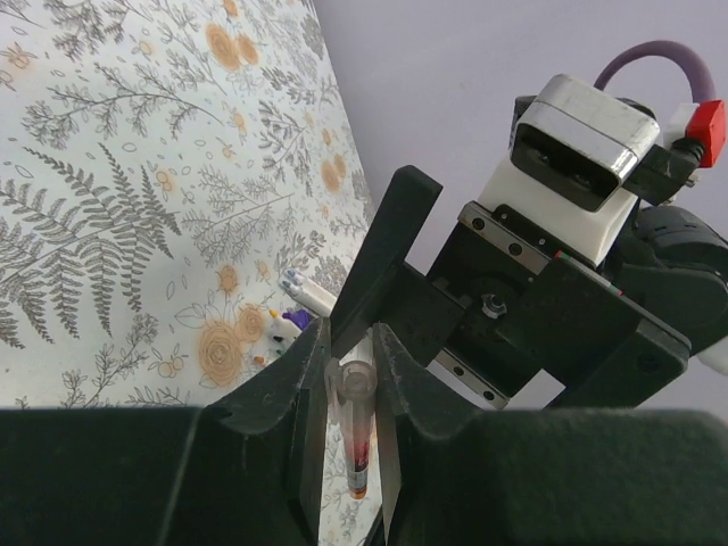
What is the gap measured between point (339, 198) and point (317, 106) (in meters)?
0.114

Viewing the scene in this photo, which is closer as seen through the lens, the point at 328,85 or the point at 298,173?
the point at 298,173

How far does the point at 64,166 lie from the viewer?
234mm

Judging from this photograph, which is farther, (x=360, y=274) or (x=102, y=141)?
(x=102, y=141)

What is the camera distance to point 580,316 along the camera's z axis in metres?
0.183

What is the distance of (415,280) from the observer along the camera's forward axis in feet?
0.726

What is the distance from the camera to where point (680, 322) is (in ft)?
0.757

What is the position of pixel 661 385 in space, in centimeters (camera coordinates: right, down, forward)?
(11.4, 4.0, 16.4)

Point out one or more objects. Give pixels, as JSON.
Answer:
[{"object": "red pen", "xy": [357, 438]}]

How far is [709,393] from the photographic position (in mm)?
570

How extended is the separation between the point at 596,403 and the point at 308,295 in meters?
0.272

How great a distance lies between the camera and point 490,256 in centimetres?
20.9

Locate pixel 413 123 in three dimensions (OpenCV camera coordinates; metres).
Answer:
(0.082, -0.216, 0.627)

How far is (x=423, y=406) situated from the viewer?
0.253ft

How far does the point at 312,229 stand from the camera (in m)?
0.459

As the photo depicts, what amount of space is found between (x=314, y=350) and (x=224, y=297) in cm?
22.8

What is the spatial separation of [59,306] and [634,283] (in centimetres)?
29.1

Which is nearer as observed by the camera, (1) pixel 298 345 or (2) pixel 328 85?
(1) pixel 298 345
